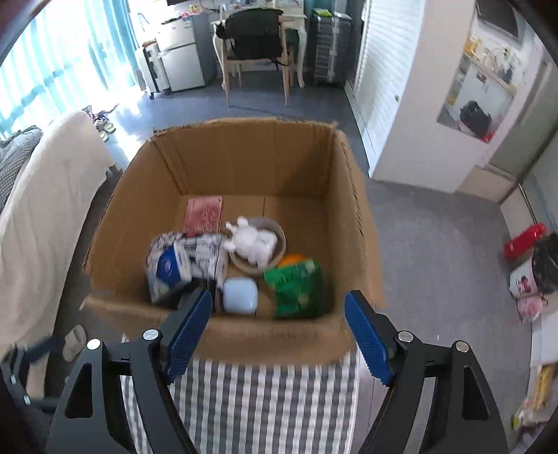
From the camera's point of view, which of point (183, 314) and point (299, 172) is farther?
point (299, 172)

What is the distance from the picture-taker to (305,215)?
34.3 centimetres

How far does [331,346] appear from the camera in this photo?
0.158 meters

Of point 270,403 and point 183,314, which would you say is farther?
point 270,403

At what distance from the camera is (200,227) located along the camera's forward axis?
1.082ft

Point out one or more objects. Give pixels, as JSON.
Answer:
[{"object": "shallow bowl", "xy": [281, 238]}]

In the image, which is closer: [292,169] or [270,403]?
[270,403]

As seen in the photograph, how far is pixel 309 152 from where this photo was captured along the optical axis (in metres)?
0.285

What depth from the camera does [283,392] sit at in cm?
22.2

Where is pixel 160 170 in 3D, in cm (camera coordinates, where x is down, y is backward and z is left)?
(-8.9, -29.0, 18.3)

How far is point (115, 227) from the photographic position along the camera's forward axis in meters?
0.203

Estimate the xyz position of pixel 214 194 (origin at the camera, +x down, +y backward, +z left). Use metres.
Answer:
(-0.058, -0.370, 0.114)

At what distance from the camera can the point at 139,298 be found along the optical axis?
0.801ft

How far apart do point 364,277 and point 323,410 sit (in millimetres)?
202

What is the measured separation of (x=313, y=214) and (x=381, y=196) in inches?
30.21

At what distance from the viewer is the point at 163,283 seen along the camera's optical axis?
236 mm

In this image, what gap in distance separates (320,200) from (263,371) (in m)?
0.278

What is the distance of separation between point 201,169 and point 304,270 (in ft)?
0.729
